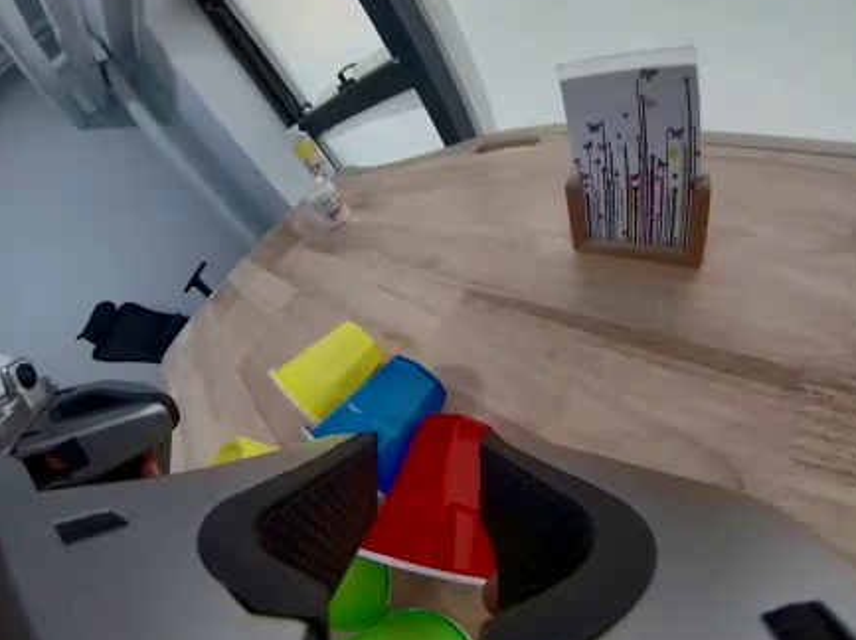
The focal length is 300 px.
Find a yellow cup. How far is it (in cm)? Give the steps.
Pixel: (333, 366)
Endpoints: (290, 400), (366, 334)
Apparent size = √((366 − 290)² + (400 − 334)²) = 101 px
Real size ≈ 7.8 cm
Distance = focal length × real size / apparent size = 300 × 7.8 / 101 = 23.2 cm
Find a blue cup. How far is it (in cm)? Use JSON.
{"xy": [394, 401], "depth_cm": 17.1}
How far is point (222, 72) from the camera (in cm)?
100.1
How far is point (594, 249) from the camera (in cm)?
22.9
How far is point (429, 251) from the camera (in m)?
0.345
